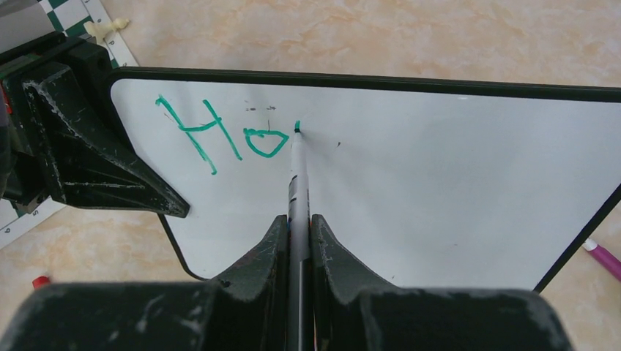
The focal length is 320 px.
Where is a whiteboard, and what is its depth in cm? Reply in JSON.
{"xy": [462, 180], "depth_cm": 19.1}
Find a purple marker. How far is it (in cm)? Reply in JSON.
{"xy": [600, 254], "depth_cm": 28.9}
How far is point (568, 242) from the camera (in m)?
0.211
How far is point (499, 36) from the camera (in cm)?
34.3
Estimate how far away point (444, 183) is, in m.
0.193
